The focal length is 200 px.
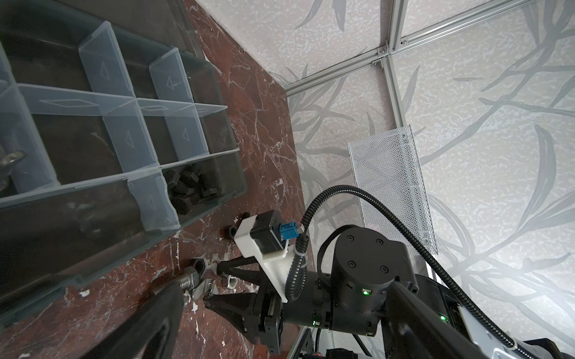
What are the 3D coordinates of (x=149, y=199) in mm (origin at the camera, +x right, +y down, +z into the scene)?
(-143, 21, 211)

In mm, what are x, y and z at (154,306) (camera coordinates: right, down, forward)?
(-50, 45, 76)

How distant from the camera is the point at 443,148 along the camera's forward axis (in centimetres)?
63.2

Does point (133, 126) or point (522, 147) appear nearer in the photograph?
point (133, 126)

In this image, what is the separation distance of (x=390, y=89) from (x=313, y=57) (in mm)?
272

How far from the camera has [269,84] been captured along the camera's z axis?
64.4cm

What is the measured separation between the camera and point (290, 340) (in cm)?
48.7

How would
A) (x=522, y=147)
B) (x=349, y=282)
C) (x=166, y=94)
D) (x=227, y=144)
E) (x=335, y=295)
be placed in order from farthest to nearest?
(x=522, y=147) → (x=227, y=144) → (x=166, y=94) → (x=335, y=295) → (x=349, y=282)

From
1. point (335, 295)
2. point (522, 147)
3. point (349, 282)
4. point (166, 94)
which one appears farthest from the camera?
point (522, 147)

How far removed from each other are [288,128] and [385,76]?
363mm

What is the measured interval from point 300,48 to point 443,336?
701 millimetres

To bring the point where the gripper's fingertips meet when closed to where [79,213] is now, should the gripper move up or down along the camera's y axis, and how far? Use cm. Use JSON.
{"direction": "up", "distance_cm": 2.1}

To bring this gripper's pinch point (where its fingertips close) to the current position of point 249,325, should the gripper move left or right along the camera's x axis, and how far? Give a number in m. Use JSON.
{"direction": "left", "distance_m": 0.040}

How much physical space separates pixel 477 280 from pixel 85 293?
0.885 meters

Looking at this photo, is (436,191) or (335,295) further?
(436,191)

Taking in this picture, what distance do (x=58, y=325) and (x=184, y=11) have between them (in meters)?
0.388

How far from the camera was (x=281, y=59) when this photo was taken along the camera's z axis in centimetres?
65.0

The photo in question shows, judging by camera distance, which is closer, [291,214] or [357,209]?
[291,214]

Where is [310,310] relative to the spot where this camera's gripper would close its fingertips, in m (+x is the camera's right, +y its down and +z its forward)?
(0.028, 0.088, 0.133)

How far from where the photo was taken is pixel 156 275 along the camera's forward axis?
0.233 meters

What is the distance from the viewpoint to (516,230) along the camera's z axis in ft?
1.866

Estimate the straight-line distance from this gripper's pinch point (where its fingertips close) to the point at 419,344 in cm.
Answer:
5.6

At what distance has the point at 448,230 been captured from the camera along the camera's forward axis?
2.070 feet

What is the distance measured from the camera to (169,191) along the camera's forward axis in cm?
26.1

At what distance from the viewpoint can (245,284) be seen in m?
0.372

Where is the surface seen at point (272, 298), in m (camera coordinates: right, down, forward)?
(-0.016, 0.125, 0.225)

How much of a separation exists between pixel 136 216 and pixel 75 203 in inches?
2.01
